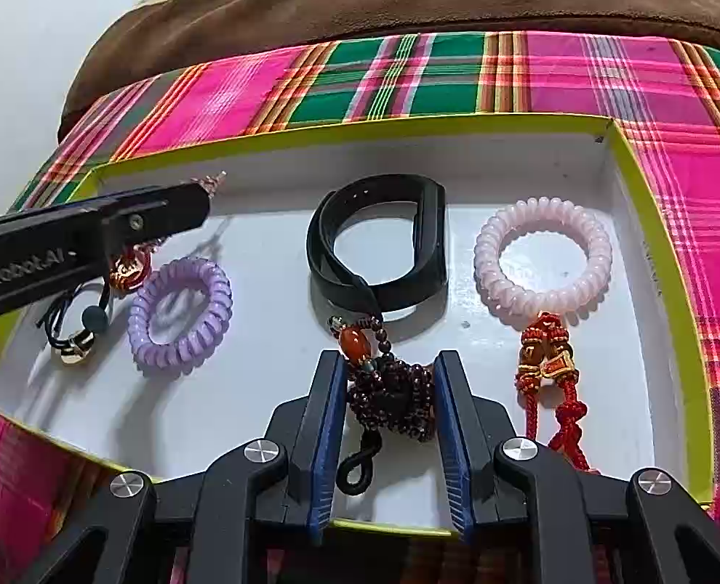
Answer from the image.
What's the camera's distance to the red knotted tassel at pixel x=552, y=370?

around 12.6 centimeters

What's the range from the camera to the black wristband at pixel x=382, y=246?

around 18.0 centimeters

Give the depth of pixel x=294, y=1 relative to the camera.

around 59.2 centimeters

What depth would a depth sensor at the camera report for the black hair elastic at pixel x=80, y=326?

around 19.7 centimeters

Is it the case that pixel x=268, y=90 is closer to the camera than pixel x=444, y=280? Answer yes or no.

no

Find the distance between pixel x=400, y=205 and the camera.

around 19.0 centimeters

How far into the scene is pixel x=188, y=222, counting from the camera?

around 16.1 centimeters

